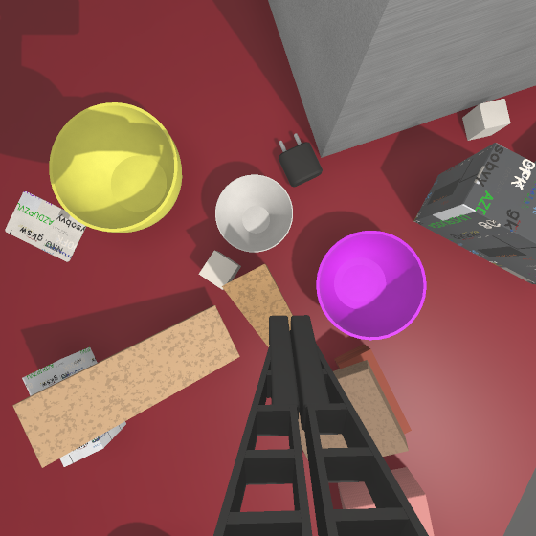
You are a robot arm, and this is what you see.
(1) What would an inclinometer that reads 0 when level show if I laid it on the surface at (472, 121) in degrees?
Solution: 90
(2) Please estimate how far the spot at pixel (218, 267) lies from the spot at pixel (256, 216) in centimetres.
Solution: 7.6
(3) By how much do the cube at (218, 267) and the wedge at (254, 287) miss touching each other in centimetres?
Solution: 0.4
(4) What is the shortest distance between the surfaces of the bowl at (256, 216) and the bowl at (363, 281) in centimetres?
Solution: 4.5
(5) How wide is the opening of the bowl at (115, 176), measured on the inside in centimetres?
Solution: 12.1
